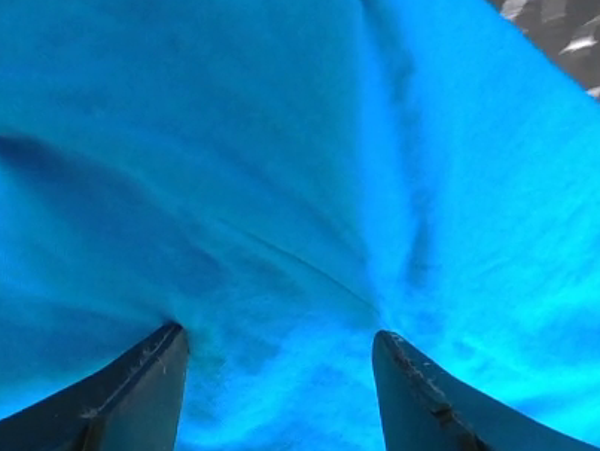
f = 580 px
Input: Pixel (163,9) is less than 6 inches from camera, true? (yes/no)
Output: yes
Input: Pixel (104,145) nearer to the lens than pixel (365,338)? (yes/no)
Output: yes
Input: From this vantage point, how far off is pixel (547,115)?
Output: 6.0 inches
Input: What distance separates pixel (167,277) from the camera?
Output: 5.5 inches
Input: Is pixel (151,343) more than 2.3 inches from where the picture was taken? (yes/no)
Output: yes
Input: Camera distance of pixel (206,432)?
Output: 6.5 inches
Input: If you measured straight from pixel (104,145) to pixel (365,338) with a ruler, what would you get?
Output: 3.4 inches
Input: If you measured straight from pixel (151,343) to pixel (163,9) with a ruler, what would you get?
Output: 2.7 inches
